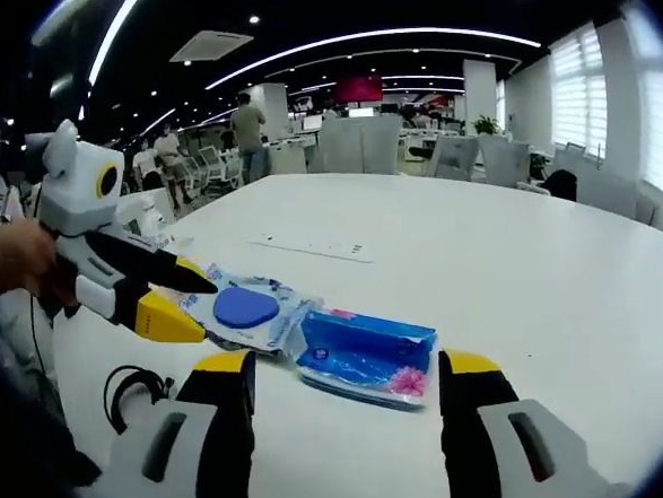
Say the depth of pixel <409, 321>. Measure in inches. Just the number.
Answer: 11.3
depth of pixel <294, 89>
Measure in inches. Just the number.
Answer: 199.2
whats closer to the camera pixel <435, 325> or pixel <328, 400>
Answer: pixel <328, 400>
